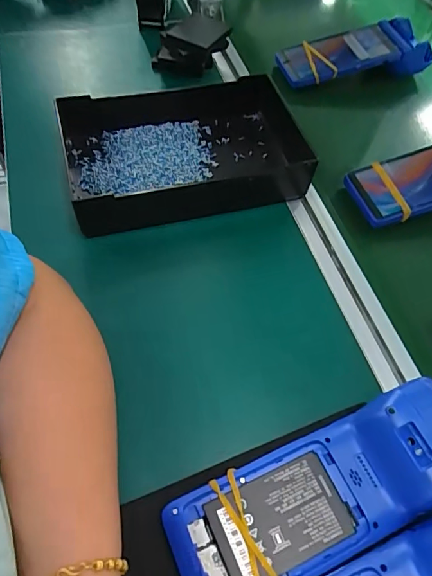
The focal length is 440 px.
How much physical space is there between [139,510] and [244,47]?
32.16 inches

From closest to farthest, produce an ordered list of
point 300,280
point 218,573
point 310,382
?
point 218,573, point 310,382, point 300,280

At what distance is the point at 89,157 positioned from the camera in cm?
49.8

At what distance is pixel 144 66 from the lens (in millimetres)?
637

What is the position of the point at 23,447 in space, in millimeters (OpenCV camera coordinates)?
(-120, 100, 276)

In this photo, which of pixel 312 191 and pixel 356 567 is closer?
pixel 356 567

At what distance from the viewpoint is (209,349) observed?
41.2cm

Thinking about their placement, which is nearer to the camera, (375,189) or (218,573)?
(218,573)

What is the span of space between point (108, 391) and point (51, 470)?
0.206 ft

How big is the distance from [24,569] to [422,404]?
0.27m

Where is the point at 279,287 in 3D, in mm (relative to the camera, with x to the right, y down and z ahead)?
(63, 0, 442)

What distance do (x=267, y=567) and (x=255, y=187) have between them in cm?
33.4

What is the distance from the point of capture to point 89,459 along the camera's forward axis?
0.28 metres

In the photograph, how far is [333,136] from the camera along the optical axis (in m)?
0.88

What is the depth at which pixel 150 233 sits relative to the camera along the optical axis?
1.523 ft

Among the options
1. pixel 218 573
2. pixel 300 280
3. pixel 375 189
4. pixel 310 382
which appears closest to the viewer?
pixel 218 573

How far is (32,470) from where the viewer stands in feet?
0.89

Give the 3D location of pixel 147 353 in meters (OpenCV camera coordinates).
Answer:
(-0.062, 0.060, 0.401)

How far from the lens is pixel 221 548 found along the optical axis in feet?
0.96

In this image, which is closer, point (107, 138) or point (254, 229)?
point (254, 229)

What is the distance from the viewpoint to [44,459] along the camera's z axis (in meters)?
0.28

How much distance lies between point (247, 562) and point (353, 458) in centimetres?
10.3

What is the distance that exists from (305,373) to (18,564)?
0.26m
